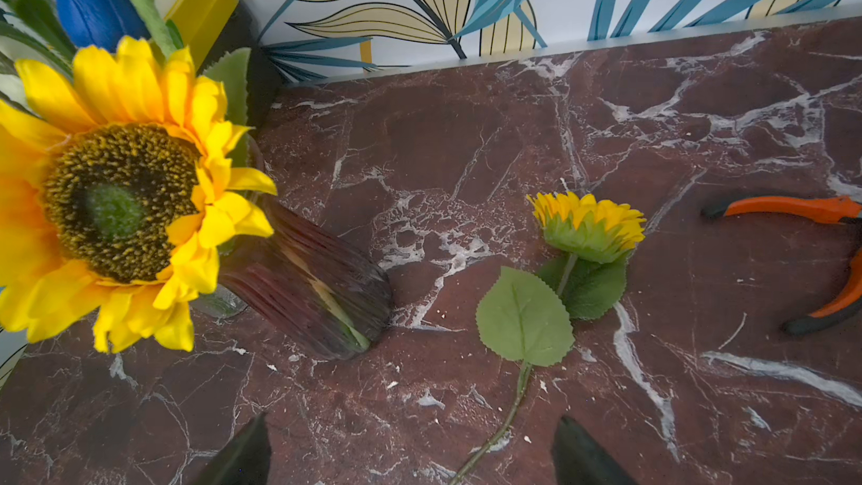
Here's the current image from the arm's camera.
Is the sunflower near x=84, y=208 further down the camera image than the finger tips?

No.

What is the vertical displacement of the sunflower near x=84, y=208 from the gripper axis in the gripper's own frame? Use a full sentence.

The tool-frame vertical offset from the gripper line to the sunflower near x=84, y=208 comes out to 0.040 meters up.

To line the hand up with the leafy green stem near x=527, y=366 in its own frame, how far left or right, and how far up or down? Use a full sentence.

The sideways and vertical offset from the gripper's axis to the leafy green stem near x=527, y=366 is 0.098 meters to the right and 0.138 meters down.

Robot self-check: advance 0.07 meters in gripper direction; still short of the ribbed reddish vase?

Yes

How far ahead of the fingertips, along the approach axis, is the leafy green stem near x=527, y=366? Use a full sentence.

The remaining forward travel before the fingers are even with the leafy green stem near x=527, y=366 is 0.156 meters.

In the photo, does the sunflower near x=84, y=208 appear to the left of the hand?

Yes

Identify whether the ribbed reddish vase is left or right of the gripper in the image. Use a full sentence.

To reach the ribbed reddish vase, the hand has to go left.

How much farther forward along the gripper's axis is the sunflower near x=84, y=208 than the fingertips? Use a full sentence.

The approach depth from the fingertips to the sunflower near x=84, y=208 is about 0.050 meters.

